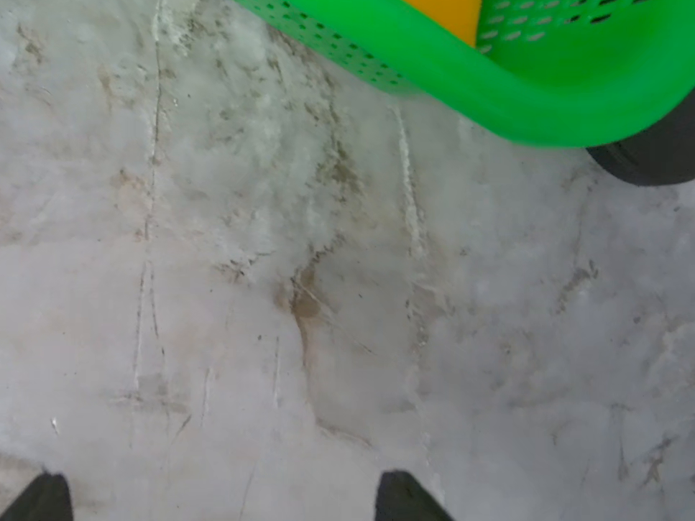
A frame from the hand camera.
Ranking the surface at column 488, row 349 and the surface at column 594, row 57 by distance from the camera, which comes out farther? Reply in plain English.
Answer:
The surface at column 488, row 349.
From the camera's point of view, is the surface at column 294, row 113 or the surface at column 105, row 148 farther away? Reply in plain English.
Answer:
The surface at column 294, row 113 is farther.
Compute the depth difference, the surface at column 507, row 427 minus the surface at column 156, row 353. Reply in plain English.
Answer:
Around 8.3 cm, I think.
How far is the surface at column 688, row 443 from me, looking through this camera? Reply in plain English.
Answer:
Around 33.7 cm.
